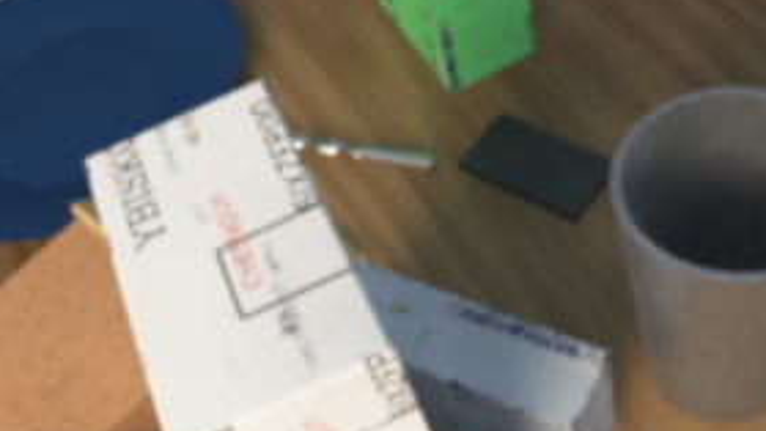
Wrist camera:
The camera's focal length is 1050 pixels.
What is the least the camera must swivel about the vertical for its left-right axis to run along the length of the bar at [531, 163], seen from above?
38 degrees

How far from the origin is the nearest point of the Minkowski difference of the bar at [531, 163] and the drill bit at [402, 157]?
0.01 m

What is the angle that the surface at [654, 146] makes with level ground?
84 degrees

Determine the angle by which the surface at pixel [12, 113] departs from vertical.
90 degrees

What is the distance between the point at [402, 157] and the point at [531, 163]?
0.06 m

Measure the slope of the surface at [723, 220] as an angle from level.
85 degrees

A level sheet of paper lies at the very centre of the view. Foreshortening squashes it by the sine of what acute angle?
52 degrees

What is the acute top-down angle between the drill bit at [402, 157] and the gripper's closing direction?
21 degrees

